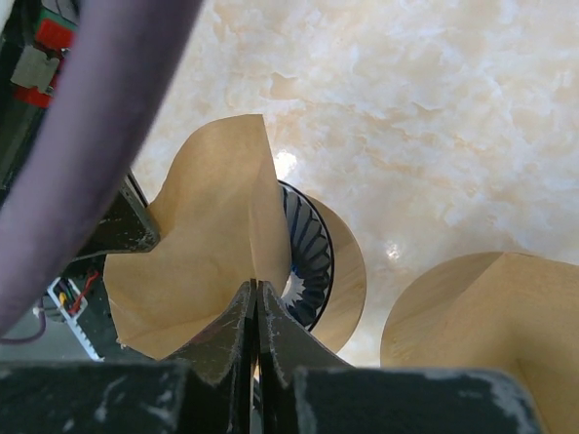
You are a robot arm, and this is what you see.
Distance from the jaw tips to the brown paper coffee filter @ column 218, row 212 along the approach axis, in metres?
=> 0.048 m ahead.
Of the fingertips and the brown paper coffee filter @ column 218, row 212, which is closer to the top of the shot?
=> The brown paper coffee filter @ column 218, row 212 is closer to the top edge than the fingertips.
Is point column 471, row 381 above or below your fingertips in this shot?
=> In the shot, point column 471, row 381 is below the fingertips.
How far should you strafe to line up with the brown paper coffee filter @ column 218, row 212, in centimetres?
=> Close to 1.9 cm to the left.
